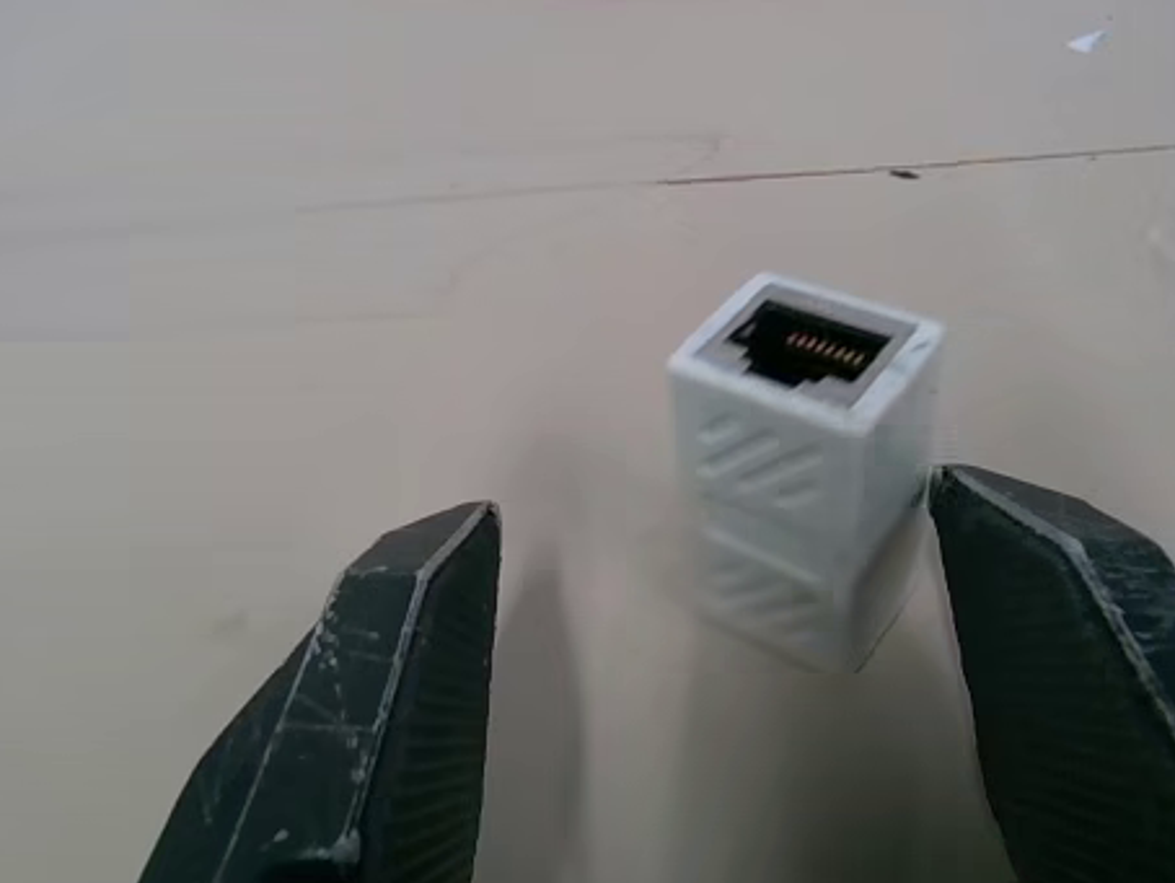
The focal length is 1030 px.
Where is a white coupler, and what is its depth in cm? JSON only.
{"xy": [801, 467], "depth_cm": 9.0}
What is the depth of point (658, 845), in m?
0.091
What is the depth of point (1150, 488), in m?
0.111
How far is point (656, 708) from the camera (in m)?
0.102
